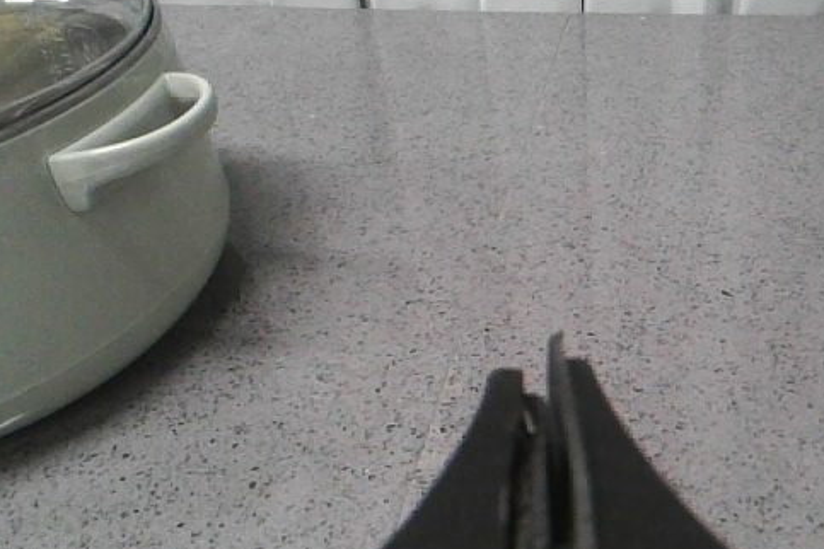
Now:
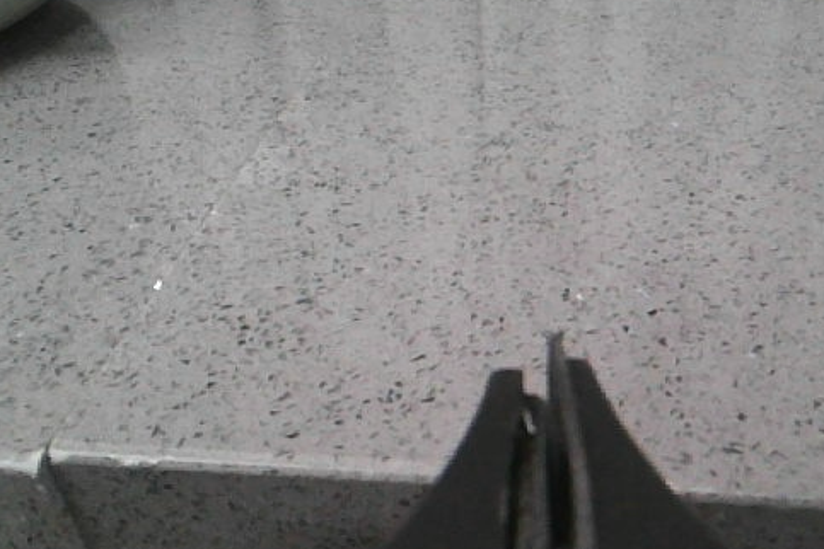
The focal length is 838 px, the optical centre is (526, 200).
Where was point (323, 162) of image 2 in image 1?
hidden
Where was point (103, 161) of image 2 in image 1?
[270, 527]
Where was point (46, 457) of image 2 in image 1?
out of view
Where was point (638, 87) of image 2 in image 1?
[769, 418]
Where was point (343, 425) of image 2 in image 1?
out of view
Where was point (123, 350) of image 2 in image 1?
out of view
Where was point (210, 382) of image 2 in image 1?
out of view
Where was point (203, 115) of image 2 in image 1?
[355, 453]
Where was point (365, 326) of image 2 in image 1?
out of view
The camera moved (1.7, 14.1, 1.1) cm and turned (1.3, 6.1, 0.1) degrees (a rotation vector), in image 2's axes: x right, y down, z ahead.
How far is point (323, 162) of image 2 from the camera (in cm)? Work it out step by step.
Same point in image 1: hidden, so can't triangulate
Depth ~ 28.7 cm
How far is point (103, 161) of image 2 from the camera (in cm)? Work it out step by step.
Same point in image 1: (270, 527)
Lens distortion: small
Without the rotation = (270, 527) rotated by (-1.3, -6.1, -0.1) degrees = (166, 563)
Shift in y = 563 - 161 = 402 px
Pixels from centre = 563 - 200 = 363 px
Depth = (focal length * move down - pixels from centre * move ahead) / shift = (838 * 14.1 - 363 * 1.1) / 402 = (11815.8 - 399.3) / 402 = 11416.5 / 402 = 28.4 cm
